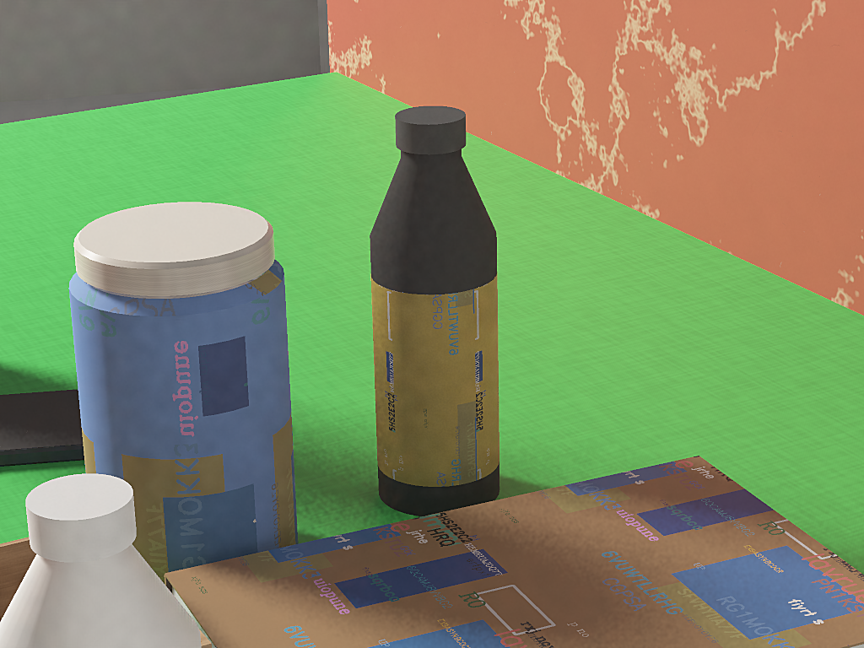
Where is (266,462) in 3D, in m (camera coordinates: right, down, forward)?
(-0.067, 0.056, 0.839)

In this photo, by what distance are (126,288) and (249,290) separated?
0.048m

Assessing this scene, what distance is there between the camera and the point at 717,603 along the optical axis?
0.784m

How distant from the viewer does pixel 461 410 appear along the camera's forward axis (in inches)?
35.57

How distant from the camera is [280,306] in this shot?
0.833 meters

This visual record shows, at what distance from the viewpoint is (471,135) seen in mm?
1487

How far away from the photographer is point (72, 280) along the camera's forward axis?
2.740 feet

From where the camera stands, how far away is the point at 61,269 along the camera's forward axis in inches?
48.74

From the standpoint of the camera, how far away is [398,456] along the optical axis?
3.005 ft

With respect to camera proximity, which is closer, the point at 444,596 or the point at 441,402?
the point at 444,596

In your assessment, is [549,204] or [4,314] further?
[549,204]

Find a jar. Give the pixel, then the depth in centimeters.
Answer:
[187,378], 80.8 centimeters

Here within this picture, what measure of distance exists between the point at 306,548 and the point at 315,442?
167 millimetres

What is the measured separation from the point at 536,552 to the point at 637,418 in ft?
0.668

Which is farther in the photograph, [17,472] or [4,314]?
[4,314]

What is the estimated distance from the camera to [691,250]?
49.02 inches

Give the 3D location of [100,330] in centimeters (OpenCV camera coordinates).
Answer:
(-12.9, 0.2, 81.0)

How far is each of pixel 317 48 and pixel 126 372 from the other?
1.515 meters
